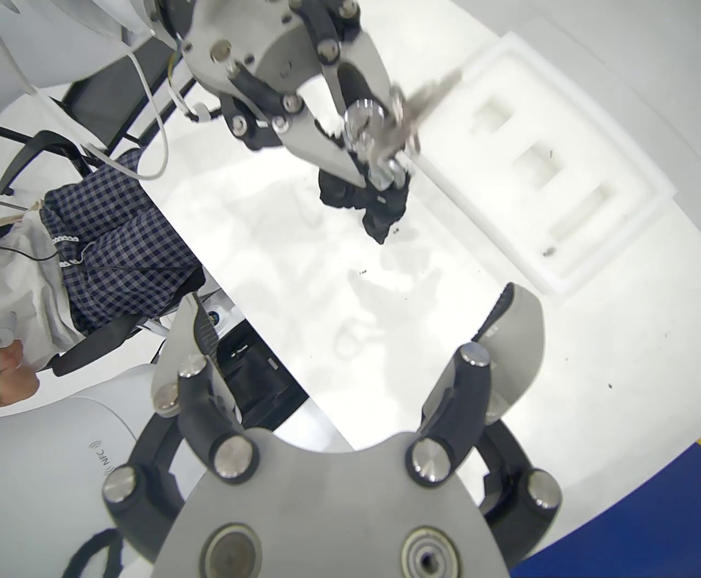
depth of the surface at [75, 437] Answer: approx. 25.5 cm
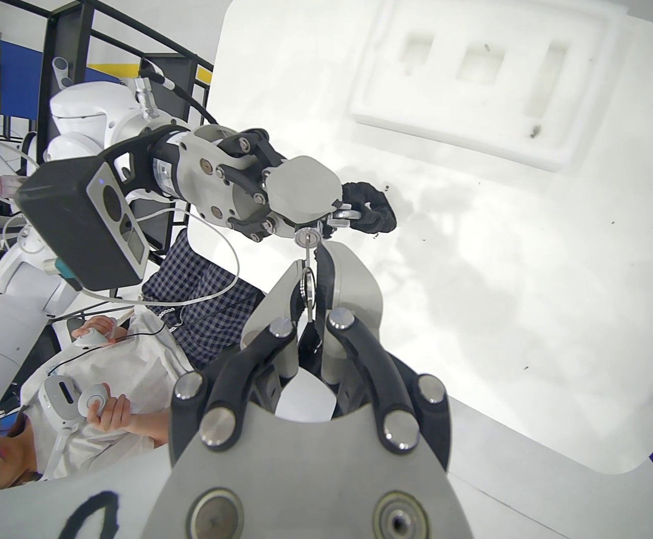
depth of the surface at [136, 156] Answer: approx. 18.0 cm
